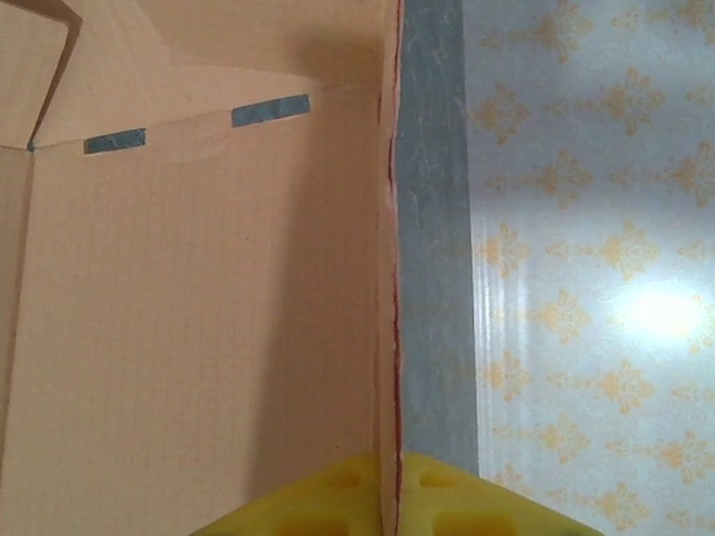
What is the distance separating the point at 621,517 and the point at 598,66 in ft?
1.560

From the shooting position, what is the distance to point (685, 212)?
0.478 metres

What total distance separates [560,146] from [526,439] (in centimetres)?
32.8

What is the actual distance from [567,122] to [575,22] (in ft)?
0.299

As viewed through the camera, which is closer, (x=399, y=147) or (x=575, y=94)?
(x=399, y=147)

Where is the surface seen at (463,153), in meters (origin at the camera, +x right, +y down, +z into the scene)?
(0.111, -0.119, 0.549)

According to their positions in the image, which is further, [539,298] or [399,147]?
[539,298]

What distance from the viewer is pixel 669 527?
53.8 cm

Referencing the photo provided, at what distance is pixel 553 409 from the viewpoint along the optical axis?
0.575 metres

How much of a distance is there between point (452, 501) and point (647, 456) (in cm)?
57.2

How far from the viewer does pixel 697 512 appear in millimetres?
520

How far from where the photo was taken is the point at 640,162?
48.9 centimetres

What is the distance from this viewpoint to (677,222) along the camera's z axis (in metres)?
0.483

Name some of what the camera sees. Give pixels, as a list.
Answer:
- paper box (196,323)

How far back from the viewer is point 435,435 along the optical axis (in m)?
0.493

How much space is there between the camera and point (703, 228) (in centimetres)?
47.3

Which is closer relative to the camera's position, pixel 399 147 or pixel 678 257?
pixel 399 147

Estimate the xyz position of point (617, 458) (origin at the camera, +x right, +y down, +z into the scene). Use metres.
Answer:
(0.281, 0.206, 0.551)
